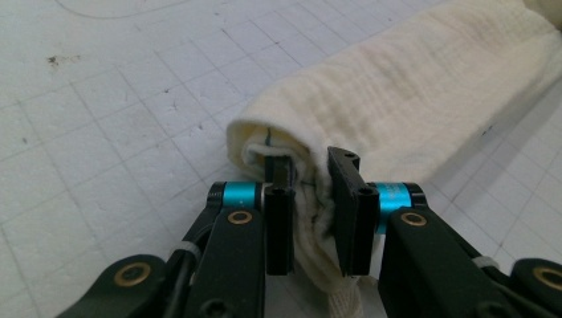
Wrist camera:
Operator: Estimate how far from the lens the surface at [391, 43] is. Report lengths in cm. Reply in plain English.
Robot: About 16.4 centimetres.
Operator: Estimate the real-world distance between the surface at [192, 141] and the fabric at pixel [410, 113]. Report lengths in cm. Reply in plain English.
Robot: Roughly 10.3 centimetres in a straight line.
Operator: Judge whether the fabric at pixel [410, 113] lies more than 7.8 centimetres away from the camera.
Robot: yes
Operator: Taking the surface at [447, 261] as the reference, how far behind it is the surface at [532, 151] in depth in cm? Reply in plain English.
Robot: 9.6 centimetres.
